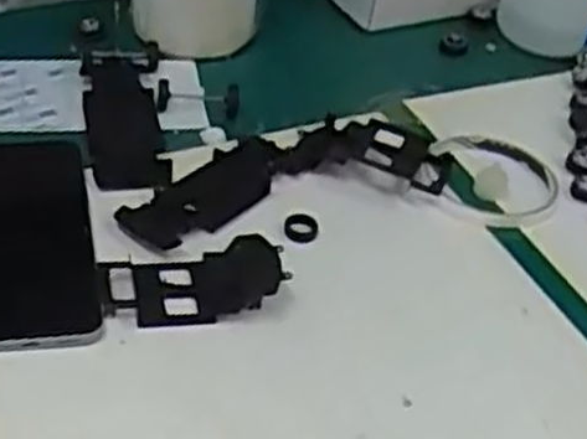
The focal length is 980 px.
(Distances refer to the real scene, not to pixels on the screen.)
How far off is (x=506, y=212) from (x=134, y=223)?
8.85 inches

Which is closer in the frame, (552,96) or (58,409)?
(58,409)

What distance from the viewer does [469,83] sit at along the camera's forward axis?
0.734 metres

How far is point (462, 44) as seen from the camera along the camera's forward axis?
0.754 m

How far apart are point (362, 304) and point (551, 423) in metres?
0.112

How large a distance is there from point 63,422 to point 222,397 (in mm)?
77

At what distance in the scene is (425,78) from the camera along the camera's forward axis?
0.722 m

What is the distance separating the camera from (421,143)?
24.84 inches

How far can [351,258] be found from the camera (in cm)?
55.5

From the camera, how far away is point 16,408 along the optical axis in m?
0.445

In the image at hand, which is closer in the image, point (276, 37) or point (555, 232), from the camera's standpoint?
point (555, 232)

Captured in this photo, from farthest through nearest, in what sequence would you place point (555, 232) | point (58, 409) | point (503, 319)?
point (555, 232)
point (503, 319)
point (58, 409)

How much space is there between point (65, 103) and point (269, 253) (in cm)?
19.5

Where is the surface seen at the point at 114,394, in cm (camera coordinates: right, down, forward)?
(-8.5, 8.4, 45.8)

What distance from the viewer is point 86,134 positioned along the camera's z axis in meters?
0.621

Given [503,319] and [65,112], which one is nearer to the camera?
[503,319]

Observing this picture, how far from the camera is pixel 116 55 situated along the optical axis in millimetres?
676

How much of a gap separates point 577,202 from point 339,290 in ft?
0.594

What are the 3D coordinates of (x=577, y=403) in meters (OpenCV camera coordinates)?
(0.141, 0.093, 0.500)

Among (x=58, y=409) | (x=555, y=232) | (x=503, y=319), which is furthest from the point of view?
(x=555, y=232)

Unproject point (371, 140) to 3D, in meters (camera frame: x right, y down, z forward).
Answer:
(0.047, -0.048, 0.620)

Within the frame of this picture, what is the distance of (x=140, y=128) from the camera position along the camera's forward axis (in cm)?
62.8

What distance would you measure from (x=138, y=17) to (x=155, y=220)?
18.1cm
